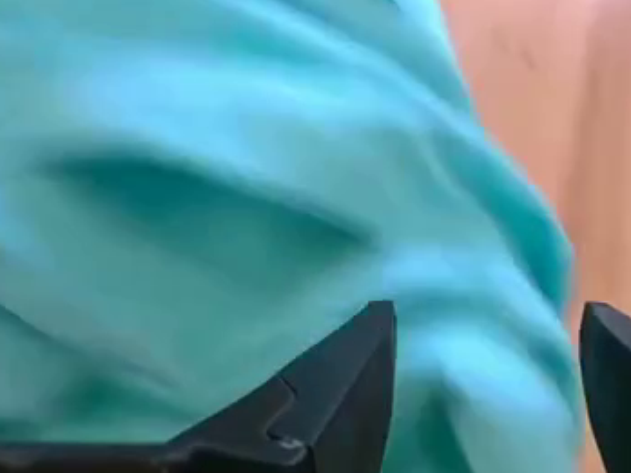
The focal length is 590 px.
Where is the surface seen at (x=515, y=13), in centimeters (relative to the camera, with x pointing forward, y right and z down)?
(29.4, 10.5, -11.8)

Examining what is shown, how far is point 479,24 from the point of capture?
289 mm

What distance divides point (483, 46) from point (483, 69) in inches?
0.63

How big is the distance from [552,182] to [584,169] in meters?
0.019

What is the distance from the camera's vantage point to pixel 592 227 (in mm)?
239

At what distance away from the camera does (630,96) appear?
0.273 meters

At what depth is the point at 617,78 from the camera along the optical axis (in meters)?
0.277

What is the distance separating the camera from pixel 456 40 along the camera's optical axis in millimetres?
283

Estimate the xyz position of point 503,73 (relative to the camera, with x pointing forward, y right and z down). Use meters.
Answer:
(0.276, 0.092, -0.080)

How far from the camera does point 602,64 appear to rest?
0.922 feet

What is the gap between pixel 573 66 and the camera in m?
0.280

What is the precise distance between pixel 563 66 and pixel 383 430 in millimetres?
248

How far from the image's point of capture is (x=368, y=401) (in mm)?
81

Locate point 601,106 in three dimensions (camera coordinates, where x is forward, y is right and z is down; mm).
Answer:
(269, 140, -65)

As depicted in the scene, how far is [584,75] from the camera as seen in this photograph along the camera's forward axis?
0.277 m

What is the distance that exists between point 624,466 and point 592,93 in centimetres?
23.9
